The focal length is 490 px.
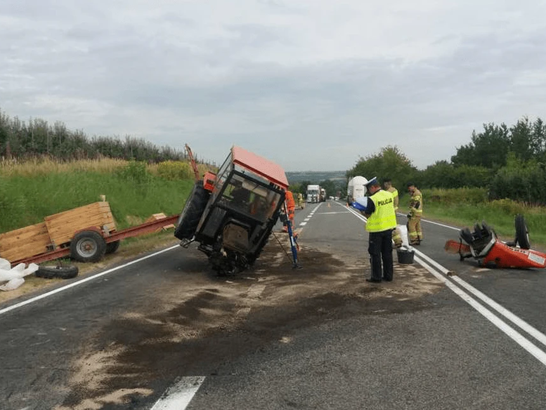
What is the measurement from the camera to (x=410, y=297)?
23.5ft

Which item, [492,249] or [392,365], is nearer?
[392,365]

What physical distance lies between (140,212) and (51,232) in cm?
1039

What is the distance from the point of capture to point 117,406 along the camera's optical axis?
3.65 metres

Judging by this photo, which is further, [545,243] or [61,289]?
[545,243]

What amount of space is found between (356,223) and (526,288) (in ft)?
50.7

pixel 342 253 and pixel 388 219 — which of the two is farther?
pixel 342 253

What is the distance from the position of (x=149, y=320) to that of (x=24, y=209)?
33.3 ft

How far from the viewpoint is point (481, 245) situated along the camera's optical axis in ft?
32.1

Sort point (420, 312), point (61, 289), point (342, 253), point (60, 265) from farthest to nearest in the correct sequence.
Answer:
1. point (342, 253)
2. point (60, 265)
3. point (61, 289)
4. point (420, 312)

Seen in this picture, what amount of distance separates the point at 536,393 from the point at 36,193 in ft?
50.3

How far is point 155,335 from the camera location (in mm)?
5534

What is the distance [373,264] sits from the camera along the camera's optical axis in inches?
330

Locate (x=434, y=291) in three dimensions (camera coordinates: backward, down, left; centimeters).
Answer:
(-752, 133, -247)

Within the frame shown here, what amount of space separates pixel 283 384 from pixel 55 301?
4.75 meters

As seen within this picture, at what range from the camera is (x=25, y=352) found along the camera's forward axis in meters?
5.03

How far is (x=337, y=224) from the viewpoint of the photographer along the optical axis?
72.5ft

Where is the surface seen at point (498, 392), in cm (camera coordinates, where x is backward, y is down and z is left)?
(-377, 145, -174)

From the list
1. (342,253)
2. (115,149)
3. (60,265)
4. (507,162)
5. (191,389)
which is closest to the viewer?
(191,389)

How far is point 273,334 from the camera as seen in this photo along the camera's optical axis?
17.9 feet

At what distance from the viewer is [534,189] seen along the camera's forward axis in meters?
37.2

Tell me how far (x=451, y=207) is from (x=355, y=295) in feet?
106

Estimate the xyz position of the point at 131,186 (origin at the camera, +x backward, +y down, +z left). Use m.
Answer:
(-24.06, -0.91, 6.91)
